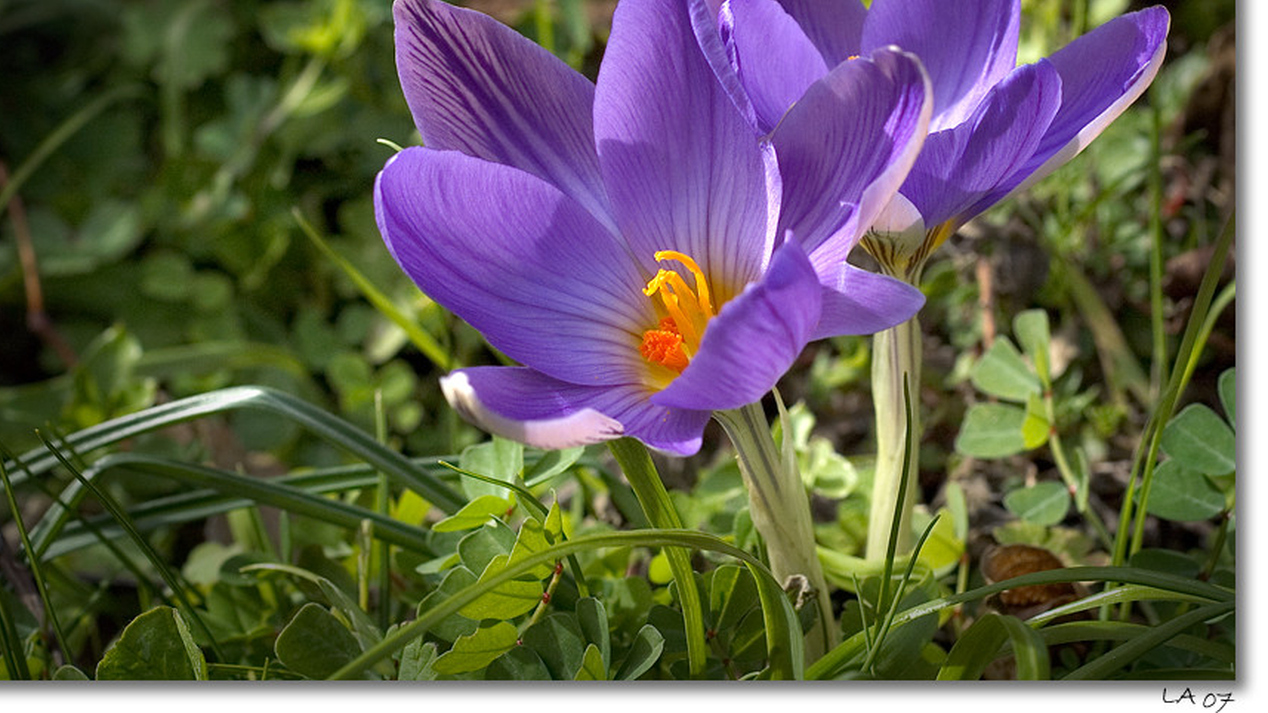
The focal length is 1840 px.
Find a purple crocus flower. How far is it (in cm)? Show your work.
Pixel: (634, 215)
Endpoints: (376, 193), (922, 299)
Apparent size = √((922 − 376)² + (299 − 193)²) = 556 px
Physical size ≈ 5.9 cm
Distance from the camera = focal length × physical size ÷ apparent size = 1840 × 5.9 ÷ 556 = 19.5 cm
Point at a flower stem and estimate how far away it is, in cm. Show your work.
Pixel: (781, 516)
Endpoints: (743, 407), (826, 650)
Apparent size = √((826 − 743)² + (650 − 407)²) = 257 px
Physical size ≈ 2.8 cm
Distance from the camera = focal length × physical size ÷ apparent size = 1840 × 2.8 ÷ 257 = 20.0 cm
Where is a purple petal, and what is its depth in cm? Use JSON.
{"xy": [681, 138], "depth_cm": 19.9}
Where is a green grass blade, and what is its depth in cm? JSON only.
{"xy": [210, 409], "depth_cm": 22.6}
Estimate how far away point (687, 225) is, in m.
0.202
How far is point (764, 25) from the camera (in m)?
0.194
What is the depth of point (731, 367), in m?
0.177
